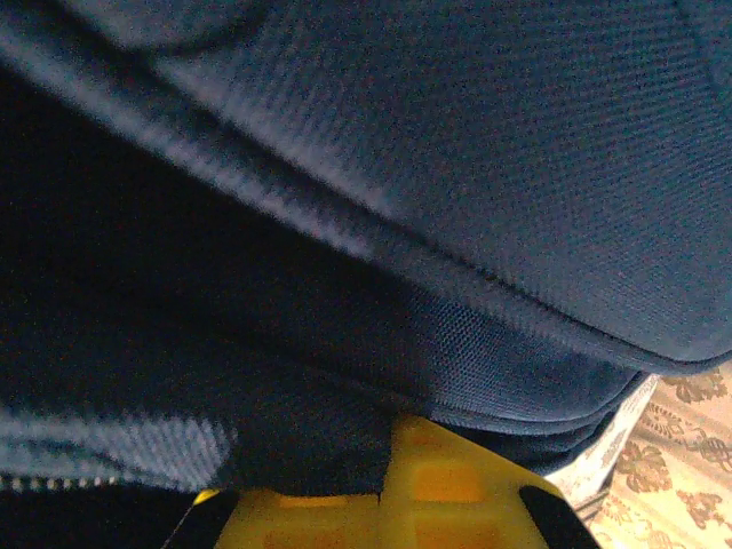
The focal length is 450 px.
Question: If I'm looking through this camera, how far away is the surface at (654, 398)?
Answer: 60.2 cm.

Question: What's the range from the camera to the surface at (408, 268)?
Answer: 6.5 cm.

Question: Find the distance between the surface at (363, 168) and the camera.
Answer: 5.4 cm.

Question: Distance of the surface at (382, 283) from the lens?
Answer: 7.4 cm.

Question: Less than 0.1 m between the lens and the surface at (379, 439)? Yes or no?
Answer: Yes.

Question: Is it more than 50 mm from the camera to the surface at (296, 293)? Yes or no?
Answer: Yes.

